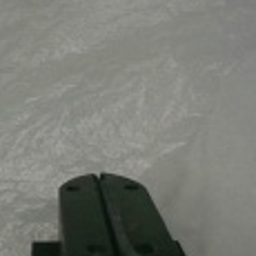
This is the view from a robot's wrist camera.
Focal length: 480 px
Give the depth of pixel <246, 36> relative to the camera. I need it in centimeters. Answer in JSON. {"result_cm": 14.0}
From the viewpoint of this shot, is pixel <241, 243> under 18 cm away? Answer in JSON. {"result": true}
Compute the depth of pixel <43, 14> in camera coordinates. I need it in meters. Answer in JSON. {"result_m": 0.145}
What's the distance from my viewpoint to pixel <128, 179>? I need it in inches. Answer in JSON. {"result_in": 4.6}
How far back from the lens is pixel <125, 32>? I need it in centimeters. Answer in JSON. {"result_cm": 14.2}
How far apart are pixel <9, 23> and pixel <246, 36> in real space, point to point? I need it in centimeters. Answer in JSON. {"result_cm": 6.7}
